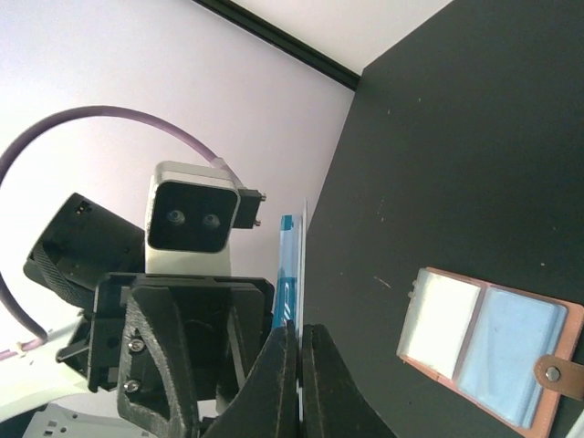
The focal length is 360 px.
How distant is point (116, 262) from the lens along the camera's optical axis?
240mm

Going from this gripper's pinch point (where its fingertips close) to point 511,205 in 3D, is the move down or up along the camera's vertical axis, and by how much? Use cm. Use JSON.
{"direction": "up", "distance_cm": 4.7}

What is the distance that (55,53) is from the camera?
0.679m

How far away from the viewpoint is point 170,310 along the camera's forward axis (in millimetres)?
160

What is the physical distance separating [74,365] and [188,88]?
62.4 cm

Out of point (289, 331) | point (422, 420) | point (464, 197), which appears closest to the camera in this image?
point (289, 331)

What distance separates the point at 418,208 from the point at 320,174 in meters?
0.421

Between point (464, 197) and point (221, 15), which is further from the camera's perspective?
point (221, 15)

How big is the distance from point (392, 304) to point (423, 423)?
13.9 centimetres

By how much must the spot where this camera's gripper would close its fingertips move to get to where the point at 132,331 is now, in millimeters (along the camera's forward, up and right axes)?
(66, -17, -73)

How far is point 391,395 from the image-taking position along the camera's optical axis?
0.395 m

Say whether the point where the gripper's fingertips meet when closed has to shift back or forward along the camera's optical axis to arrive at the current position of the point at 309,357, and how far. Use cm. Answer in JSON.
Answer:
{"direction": "back", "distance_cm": 2.1}

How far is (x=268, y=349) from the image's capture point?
77 mm

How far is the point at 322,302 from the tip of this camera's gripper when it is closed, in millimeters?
533

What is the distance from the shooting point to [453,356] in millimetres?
328

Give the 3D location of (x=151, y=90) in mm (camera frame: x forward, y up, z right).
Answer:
(739, 269, -284)

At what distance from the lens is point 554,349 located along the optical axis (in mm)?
258

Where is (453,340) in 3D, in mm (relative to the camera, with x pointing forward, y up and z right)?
(333, -113, 156)

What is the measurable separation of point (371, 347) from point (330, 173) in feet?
1.425

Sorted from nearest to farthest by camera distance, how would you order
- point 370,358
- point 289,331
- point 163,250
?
point 289,331, point 163,250, point 370,358

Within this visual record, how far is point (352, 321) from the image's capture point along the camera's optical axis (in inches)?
20.17

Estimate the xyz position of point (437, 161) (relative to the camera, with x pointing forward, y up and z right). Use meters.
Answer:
(0.470, 0.078, 0.197)

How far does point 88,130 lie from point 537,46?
0.737m

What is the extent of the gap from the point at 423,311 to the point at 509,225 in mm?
118

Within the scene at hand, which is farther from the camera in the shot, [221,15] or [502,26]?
[221,15]

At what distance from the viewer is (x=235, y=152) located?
0.799 m
